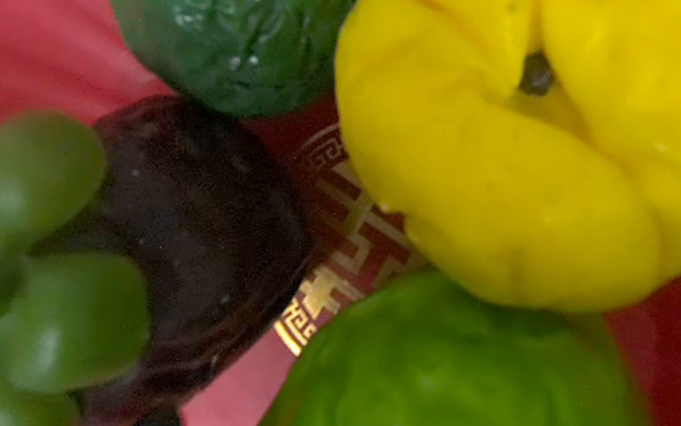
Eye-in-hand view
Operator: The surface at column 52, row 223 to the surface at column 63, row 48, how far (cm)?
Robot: 6.7 centimetres
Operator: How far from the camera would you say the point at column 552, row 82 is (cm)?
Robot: 7.4 centimetres
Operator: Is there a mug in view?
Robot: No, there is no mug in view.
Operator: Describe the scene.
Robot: Several glossy items that look like fruits or vegetables, possibly artificial, sit close together on a red surface. They include a lobed yellow one, a dark brownish one, green ones and a cluster of small green oval shapes. A gold decorative pattern shows on the red surface between them.
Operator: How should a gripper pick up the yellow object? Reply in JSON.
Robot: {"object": "lobed yellow item", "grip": "wide, around the outer sides", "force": "gentle", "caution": "avoid bumping the neighbouring green items"}
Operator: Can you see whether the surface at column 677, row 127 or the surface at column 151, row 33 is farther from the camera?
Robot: The surface at column 151, row 33
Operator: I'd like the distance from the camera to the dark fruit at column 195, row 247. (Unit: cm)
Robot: 10.3 centimetres
